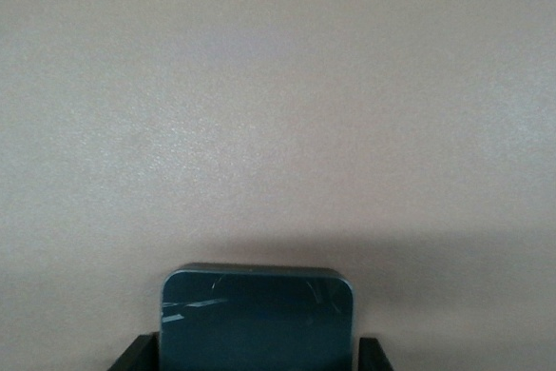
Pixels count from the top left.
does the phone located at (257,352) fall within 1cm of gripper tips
no
